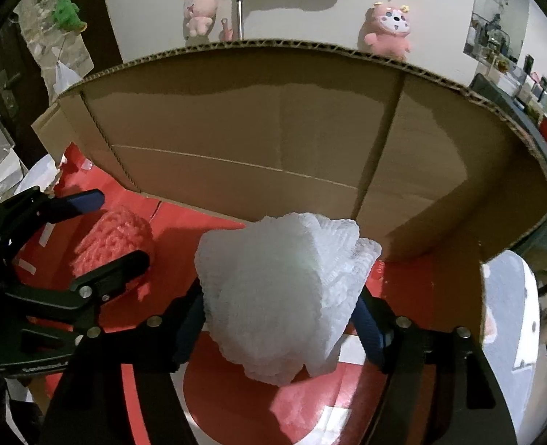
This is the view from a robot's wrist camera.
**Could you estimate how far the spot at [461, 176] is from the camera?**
roughly 3.0 inches

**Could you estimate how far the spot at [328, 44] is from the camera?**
roughly 2.2 inches

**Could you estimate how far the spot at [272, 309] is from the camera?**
roughly 3.5 inches

